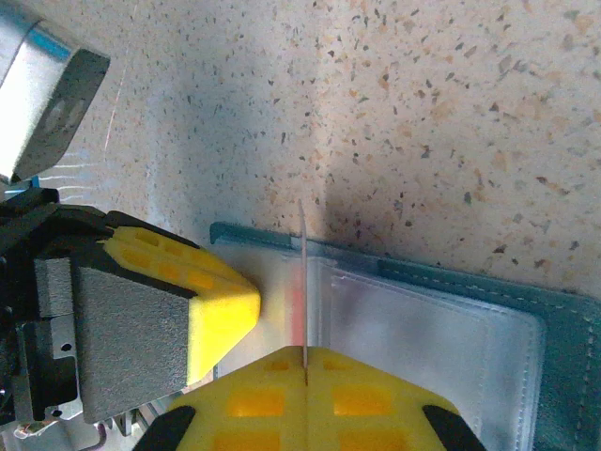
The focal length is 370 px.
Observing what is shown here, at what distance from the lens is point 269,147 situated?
0.490 feet

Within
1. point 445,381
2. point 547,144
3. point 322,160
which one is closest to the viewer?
point 547,144

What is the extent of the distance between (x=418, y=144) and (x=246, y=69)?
0.277ft

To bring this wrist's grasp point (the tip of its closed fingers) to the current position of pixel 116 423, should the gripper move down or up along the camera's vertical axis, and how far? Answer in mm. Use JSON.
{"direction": "down", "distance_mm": 151}

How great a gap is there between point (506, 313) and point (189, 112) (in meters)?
0.17

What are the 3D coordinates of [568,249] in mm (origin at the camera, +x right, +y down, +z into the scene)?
(61, 5, 83)

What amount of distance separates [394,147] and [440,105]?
0.057 ft

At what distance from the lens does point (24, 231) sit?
0.11 metres

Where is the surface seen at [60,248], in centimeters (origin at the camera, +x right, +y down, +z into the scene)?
(-7.7, 0.6, 11.6)

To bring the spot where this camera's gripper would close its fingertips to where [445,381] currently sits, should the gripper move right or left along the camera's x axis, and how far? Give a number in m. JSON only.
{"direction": "right", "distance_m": 0.042}

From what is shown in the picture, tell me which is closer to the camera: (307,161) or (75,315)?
(75,315)

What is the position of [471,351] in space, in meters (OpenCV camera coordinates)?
(0.047, 0.034, 0.100)

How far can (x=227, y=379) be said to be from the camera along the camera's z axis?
0.07 metres

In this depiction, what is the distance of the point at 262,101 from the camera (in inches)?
5.81

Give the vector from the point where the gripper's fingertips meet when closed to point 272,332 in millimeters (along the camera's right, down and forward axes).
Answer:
(-14, 10, 66)

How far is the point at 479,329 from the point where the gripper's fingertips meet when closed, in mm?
46

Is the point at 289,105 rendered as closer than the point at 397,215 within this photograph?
No

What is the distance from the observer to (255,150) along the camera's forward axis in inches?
6.12

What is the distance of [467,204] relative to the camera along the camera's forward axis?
0.10 m

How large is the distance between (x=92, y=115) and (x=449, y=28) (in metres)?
0.29

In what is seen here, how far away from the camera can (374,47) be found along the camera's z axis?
0.11 metres

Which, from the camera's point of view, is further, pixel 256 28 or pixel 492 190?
pixel 256 28

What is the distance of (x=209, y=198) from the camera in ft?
0.61

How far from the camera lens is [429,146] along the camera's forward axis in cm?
10.2

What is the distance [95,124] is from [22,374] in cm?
23.2

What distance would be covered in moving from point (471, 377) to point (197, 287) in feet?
0.30

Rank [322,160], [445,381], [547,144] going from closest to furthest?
1. [547,144]
2. [445,381]
3. [322,160]
